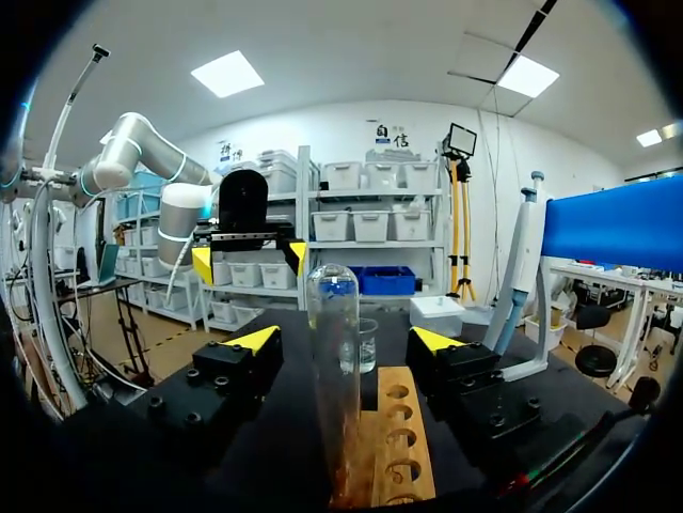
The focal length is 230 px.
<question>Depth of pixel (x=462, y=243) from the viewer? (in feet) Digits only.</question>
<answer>6.9</answer>
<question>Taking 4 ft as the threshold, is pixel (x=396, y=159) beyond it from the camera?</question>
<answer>Yes</answer>
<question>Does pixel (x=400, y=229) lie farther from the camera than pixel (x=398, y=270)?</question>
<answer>No</answer>
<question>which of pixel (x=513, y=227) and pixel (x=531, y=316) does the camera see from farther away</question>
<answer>pixel (x=513, y=227)</answer>
